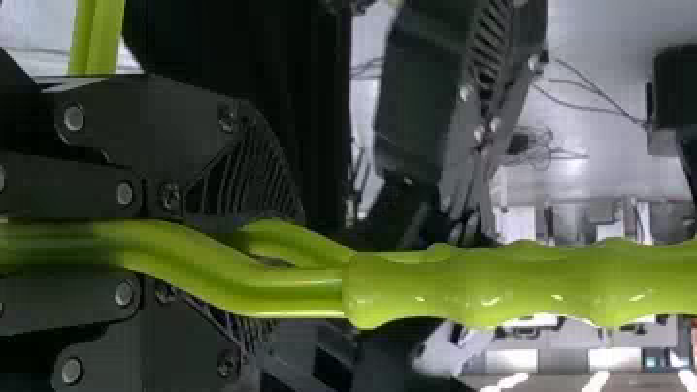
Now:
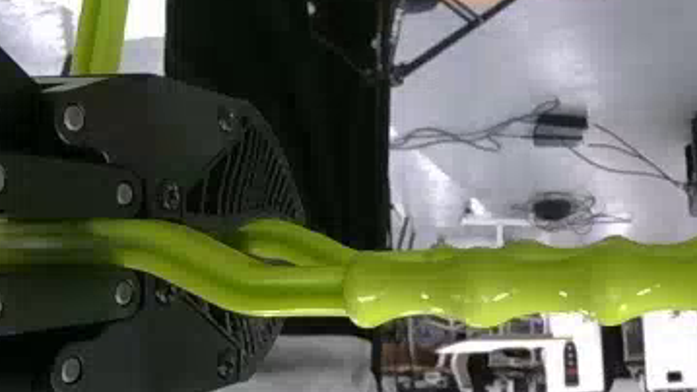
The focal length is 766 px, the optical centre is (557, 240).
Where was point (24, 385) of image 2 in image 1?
on the gripper
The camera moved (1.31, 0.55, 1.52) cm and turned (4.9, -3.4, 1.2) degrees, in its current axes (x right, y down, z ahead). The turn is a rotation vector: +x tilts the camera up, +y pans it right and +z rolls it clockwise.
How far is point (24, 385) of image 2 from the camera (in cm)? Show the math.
Match in image 1: it moves with the camera, so can't triangulate
Estimated depth ≈ 13.9 cm
